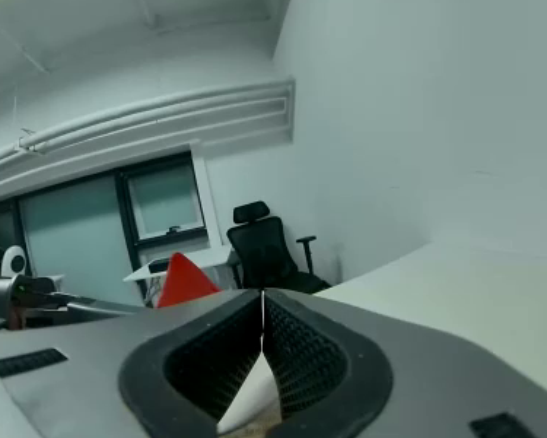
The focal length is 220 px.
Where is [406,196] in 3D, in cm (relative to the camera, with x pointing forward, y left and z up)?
(89.9, -58.8, 8.6)

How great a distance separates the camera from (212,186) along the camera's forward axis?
2.038m

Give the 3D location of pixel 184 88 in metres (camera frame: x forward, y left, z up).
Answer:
(1.787, 0.855, 1.238)

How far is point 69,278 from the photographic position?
209.2 cm

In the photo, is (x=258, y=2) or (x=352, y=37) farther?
(x=258, y=2)

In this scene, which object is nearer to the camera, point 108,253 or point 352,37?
point 352,37

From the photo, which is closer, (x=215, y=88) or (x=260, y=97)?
(x=215, y=88)

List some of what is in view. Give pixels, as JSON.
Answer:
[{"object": "plate", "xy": [255, 386]}]

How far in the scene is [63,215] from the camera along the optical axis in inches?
78.96

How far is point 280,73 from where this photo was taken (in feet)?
6.028

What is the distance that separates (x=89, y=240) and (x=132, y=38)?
2.315m

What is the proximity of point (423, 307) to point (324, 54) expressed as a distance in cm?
134.4

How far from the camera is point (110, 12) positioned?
1.287m

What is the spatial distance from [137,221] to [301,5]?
2528 mm

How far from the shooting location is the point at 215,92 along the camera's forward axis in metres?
1.478

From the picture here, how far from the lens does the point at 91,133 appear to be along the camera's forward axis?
1.481 meters

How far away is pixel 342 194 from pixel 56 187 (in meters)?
3.104

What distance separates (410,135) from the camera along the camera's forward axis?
29.92 inches
